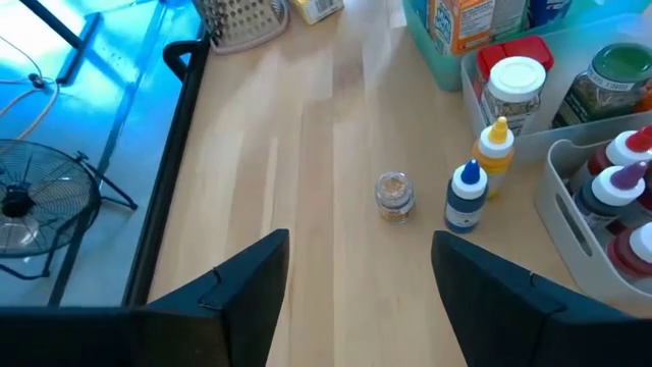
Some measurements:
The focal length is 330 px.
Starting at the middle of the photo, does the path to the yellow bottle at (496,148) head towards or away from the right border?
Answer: Towards
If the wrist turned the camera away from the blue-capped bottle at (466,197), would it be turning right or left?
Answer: Left
